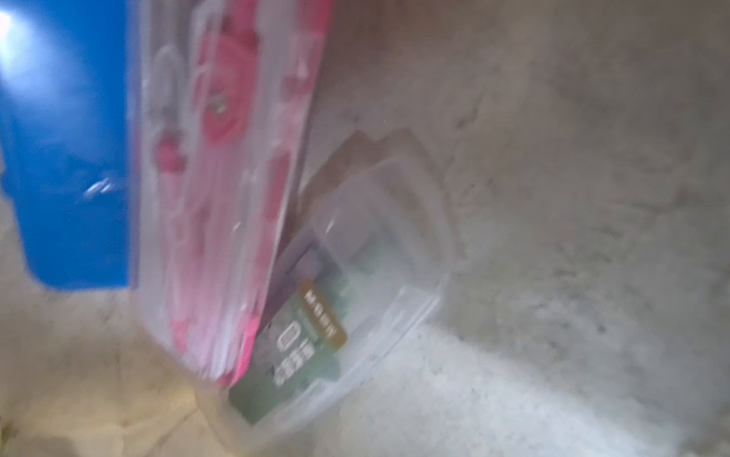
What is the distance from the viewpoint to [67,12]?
4.40 inches

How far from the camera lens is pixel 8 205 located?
0.141m

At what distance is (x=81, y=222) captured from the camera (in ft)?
0.455

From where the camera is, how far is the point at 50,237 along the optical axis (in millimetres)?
140

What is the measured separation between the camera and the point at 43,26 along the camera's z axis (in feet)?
0.366

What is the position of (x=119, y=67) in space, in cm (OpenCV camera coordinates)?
(-7.0, -4.2, 11.9)

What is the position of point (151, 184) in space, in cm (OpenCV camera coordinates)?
(-6.7, -1.2, 12.8)

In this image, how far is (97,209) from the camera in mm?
137

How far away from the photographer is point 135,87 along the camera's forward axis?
0.120 meters

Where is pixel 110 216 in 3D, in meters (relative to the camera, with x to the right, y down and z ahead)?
(-0.088, -0.004, 0.140)

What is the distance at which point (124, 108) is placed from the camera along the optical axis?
12.4 centimetres

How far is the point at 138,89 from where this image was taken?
0.119m
